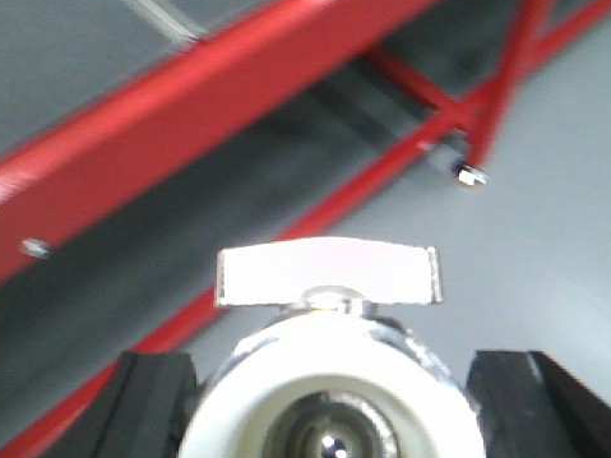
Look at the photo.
* **real distance the spot at [54, 295] to the spot at [463, 186]:** 0.95 metres
* **closer one (the spot at [63, 448], the spot at [54, 295]):** the spot at [63, 448]
* **the spot at [27, 356] observed depth:** 1.25 metres
* **the spot at [547, 290]-the spot at [564, 97] closer to camera:** the spot at [547, 290]
